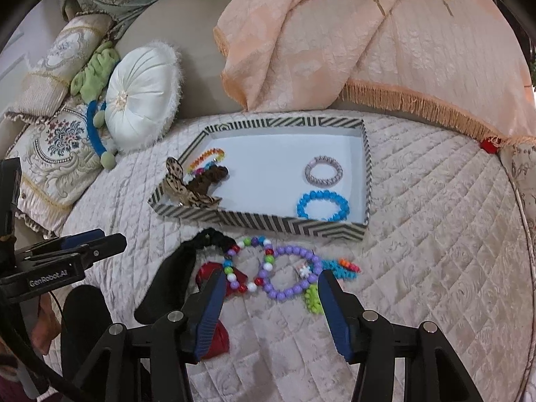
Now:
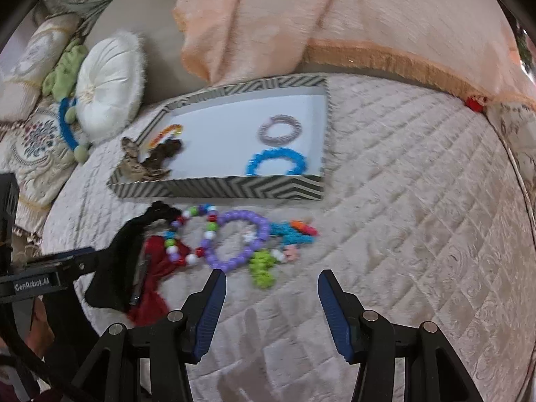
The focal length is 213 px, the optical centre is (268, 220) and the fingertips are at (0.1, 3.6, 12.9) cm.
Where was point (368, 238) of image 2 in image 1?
[398, 275]
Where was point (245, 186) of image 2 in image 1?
[300, 226]
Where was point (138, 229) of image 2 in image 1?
[191, 253]
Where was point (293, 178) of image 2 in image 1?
[344, 224]
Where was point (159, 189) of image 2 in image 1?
[210, 216]
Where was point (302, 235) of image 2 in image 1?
[348, 271]
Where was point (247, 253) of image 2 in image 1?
[303, 285]
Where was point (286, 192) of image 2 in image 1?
[334, 234]
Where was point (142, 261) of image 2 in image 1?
[194, 283]
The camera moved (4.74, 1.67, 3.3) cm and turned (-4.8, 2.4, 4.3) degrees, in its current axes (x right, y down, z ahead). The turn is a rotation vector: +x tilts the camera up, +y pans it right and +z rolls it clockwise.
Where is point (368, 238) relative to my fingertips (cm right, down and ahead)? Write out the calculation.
Match in image 1: (398, 275)
Lens distortion: too large to triangulate
Depth ~ 16.8 cm
Right of the camera ~ 8.6 cm
Down from the camera ~ 1.5 cm
Offset = (right, down, depth) - fingertips = (8.6, 1.5, 16.8) - (0.1, 3.6, 12.9) = (8.5, -2.1, 3.9) cm
Between the fingers? no
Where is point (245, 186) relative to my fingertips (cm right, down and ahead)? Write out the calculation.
Match in image 1: (300, 226)
Lens distortion: small
Corrected for the turn = (300, 226) rotated by (4.8, -2.4, -4.3) degrees = (291, 206)
Disparity in x = 291 - 245 = 46 px
Pixels from centre = 291 - 268 = 23 px
Depth = (focal length * move right - pixels from centre * move ahead) / disparity = (213 * 4.74 - 23 * 3.3) / 46 = (1009.62 - 75.9) / 46 = 933.72 / 46 = 20.3 cm
Right of the camera ~ -2.2 cm
Down from the camera ~ -3.4 cm
Offset = (right, down, depth) - fingertips = (-2.2, -3.4, 20.3) - (0.1, 3.6, 12.9) = (-2.3, -7.0, 7.4) cm
Between the fingers? no
